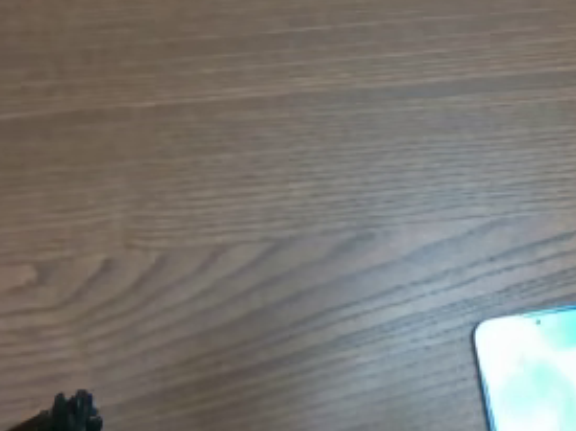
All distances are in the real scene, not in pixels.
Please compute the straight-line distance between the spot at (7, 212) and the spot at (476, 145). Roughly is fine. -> 11 inches
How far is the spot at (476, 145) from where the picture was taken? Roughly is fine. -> 16 inches
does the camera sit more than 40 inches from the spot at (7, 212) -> no
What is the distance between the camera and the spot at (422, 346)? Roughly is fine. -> 15 inches
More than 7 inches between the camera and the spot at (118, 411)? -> yes
